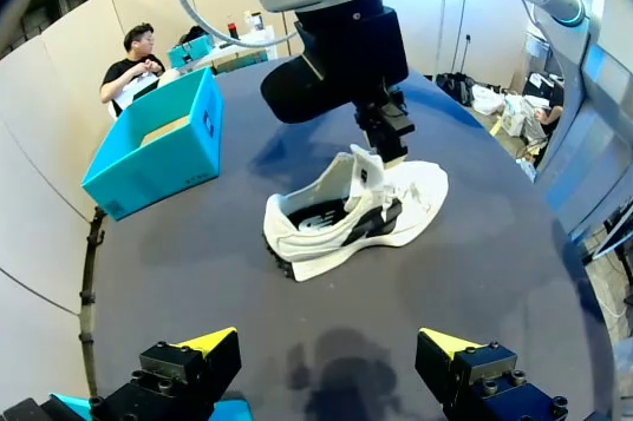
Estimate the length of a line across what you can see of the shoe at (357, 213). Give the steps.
True span ≈ 12.6 cm
Edge pixels: (337, 155), (369, 246)
Apparent span = √((369 - 337)² + (246 - 155)²) = 96 px
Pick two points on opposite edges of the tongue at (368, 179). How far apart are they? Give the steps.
True span ≈ 3.7 cm
Edge pixels: (351, 178), (383, 181)
Apparent span = √((383 - 351)² + (181 - 178)²) = 32 px
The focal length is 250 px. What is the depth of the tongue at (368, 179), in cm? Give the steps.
Distance from the camera = focal length · true span / apparent span = 250 · 3.7 / 32 = 28.9 cm
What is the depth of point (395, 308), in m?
0.314
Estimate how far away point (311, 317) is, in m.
0.316
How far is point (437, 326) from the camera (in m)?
0.296
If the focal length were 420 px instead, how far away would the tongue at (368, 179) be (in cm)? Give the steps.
Distance from the camera = focal length · true span / apparent span = 420 · 3.7 / 32 = 48.6 cm
